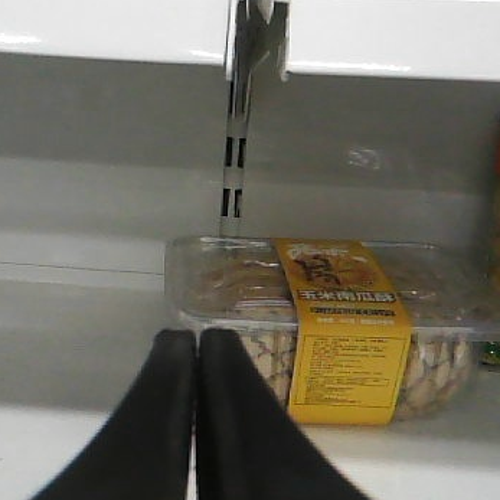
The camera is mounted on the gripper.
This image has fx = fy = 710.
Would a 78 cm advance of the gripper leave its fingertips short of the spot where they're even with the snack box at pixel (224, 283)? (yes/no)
No
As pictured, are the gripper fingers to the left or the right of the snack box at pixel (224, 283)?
Left
